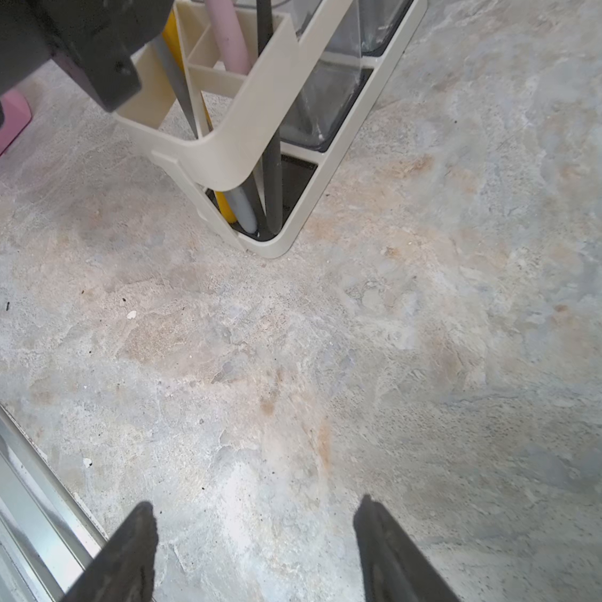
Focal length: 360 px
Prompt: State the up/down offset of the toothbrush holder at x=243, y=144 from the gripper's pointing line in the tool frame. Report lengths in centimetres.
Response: up 7.8

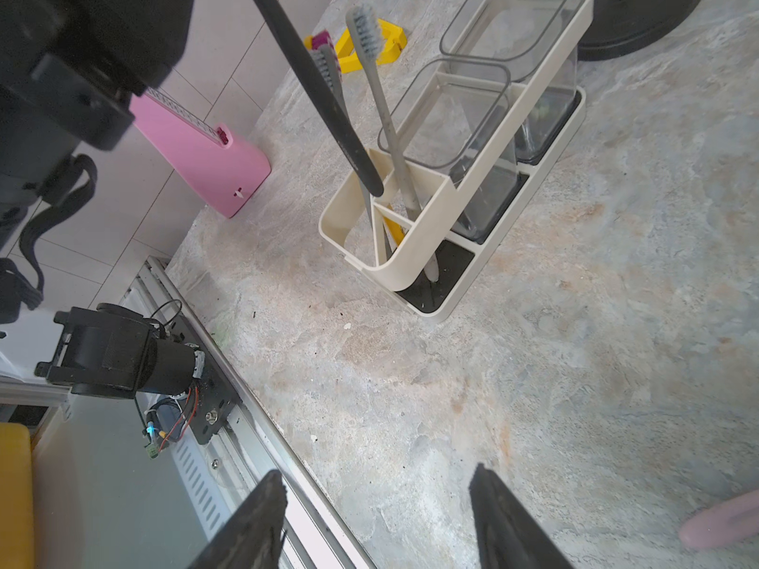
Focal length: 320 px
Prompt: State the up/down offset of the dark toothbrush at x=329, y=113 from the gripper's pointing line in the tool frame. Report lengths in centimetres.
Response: up 9.6

